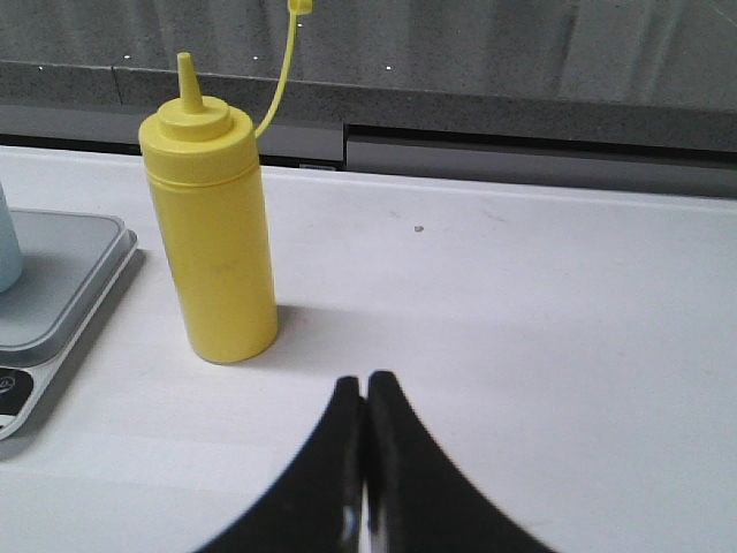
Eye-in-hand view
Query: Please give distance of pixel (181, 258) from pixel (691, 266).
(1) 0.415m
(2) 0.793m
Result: (1)
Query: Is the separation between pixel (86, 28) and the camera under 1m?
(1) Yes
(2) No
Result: (1)
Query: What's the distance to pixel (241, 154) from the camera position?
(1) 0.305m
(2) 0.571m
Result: (1)
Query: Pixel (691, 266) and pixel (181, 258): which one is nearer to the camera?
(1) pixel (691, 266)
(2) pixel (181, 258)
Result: (2)
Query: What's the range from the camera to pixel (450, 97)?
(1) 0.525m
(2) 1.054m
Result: (1)
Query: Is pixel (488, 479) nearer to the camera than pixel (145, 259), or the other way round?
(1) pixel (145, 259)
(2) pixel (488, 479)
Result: (2)
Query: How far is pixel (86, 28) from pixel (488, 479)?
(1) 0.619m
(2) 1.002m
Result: (1)
